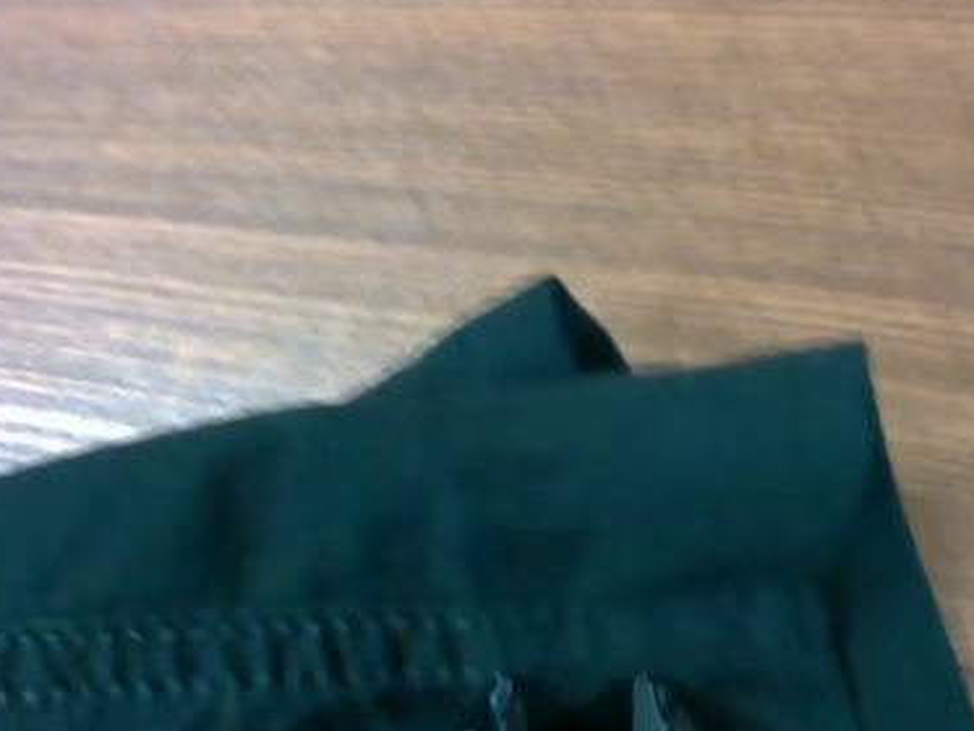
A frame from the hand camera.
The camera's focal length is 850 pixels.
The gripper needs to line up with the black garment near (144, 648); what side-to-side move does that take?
6.6cm to the left.
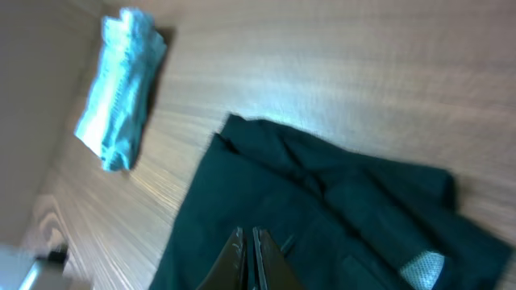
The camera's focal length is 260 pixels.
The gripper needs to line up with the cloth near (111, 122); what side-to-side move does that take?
25.4cm to the left.
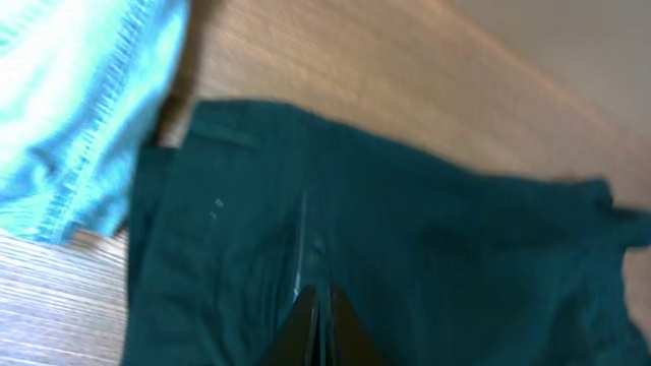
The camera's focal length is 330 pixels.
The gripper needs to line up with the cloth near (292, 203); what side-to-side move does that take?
2.8cm to the left.
